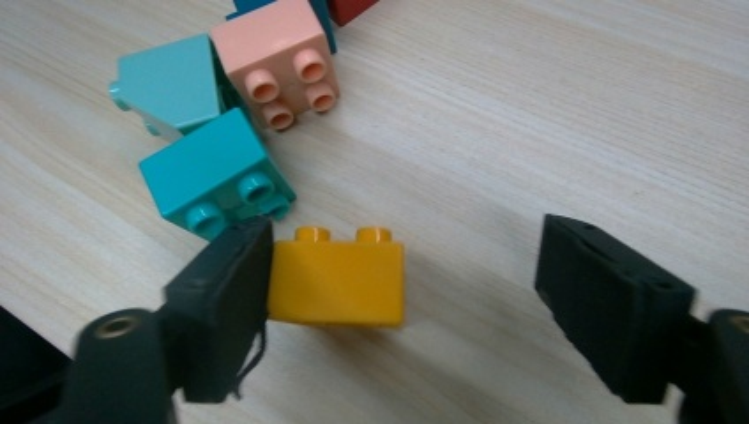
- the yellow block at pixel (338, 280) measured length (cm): 3.1
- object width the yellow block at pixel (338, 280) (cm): 1.9
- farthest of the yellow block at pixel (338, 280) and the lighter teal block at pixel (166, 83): lighter teal block
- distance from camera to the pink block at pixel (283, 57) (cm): 11.4
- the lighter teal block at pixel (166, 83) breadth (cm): 3.1
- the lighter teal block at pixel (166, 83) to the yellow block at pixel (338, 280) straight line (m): 0.079
